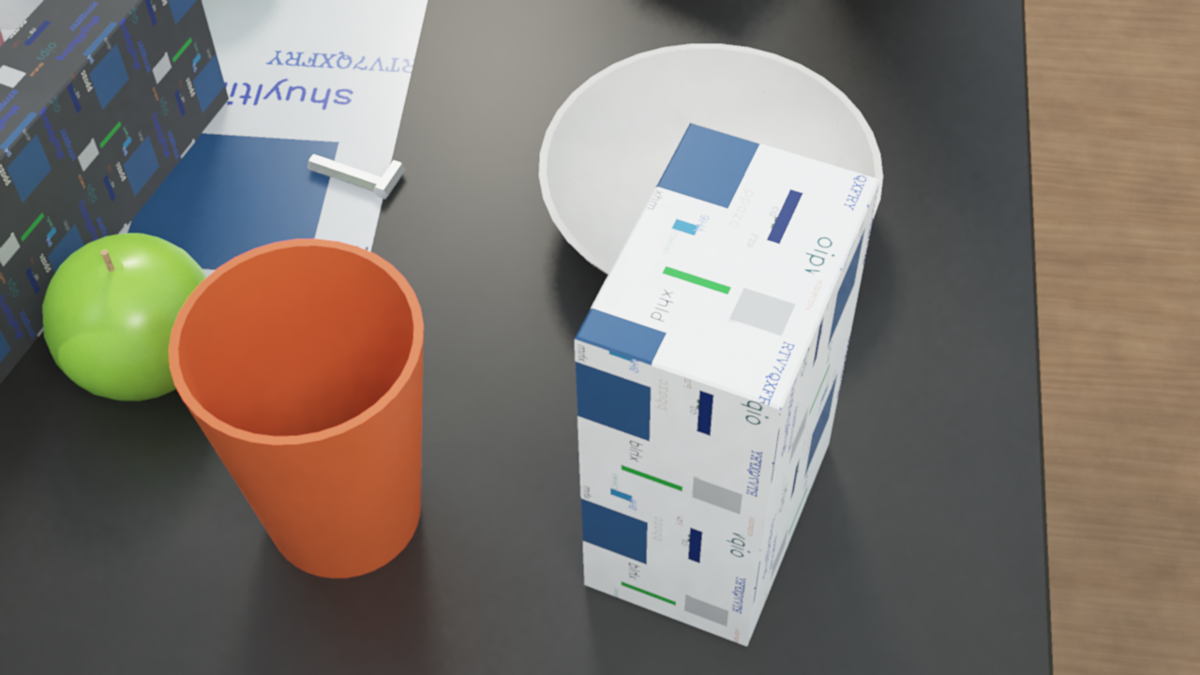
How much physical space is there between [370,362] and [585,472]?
3.97 inches

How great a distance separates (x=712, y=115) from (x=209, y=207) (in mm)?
221

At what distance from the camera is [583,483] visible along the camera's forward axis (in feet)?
1.736

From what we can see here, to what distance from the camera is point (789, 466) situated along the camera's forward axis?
1.696ft

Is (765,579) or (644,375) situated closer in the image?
(644,375)

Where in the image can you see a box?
[716, 376]

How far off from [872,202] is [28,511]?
0.336 metres

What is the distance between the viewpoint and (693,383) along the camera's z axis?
1.501 feet

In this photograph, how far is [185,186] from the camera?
70.3 centimetres

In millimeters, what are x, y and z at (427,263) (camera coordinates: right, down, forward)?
(-72, -31, 677)

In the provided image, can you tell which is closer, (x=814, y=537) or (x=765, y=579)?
(x=765, y=579)

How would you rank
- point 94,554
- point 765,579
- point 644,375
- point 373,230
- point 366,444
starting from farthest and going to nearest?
point 373,230
point 94,554
point 765,579
point 366,444
point 644,375

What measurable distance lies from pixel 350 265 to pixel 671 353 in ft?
0.447

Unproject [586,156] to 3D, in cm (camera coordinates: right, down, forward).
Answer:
(-0.6, -7.7, 69.2)

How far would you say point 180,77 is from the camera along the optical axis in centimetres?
68.8

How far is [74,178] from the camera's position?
0.642 meters

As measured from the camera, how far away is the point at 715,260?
48.0 cm

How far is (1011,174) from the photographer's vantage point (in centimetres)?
70.2
